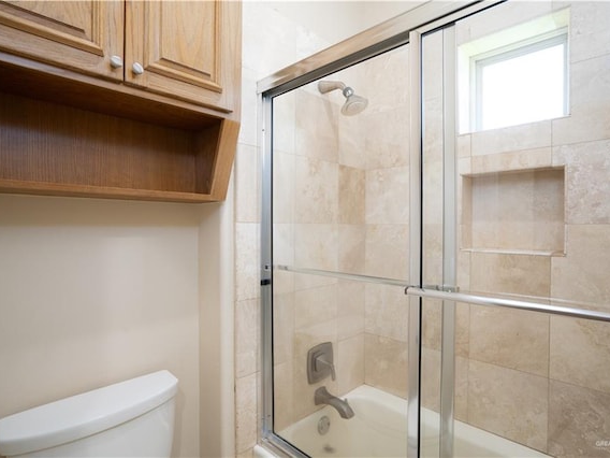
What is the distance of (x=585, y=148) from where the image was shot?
1.06m

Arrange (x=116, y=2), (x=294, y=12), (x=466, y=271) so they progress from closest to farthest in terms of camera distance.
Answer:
(x=116, y=2) < (x=466, y=271) < (x=294, y=12)

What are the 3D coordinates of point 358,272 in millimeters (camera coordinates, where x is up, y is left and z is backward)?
(-163, -199, -1239)

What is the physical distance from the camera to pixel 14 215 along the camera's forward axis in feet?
2.90

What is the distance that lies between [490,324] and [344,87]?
1.01 m

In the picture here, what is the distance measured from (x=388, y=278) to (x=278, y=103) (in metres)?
0.76

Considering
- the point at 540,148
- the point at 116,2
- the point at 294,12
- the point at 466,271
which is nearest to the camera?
the point at 116,2

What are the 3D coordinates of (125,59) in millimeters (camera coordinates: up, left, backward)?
(407, 432, -811)

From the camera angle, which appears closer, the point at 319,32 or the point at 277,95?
the point at 277,95

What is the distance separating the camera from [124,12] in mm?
803

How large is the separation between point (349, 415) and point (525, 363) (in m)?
0.70

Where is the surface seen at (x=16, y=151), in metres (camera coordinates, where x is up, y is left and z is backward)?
(0.20, 0.73, -0.87)

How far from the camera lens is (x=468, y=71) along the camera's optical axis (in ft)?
3.47

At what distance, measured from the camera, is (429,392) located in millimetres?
903

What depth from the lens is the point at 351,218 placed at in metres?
1.31

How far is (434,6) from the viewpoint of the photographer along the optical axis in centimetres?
81

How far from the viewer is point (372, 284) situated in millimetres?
1236

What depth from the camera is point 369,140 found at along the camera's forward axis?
4.01 ft

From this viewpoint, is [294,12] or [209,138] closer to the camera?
[209,138]

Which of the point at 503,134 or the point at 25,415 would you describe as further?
the point at 503,134

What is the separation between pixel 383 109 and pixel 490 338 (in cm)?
93

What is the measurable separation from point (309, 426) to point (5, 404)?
0.93 m

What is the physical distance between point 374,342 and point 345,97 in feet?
3.17
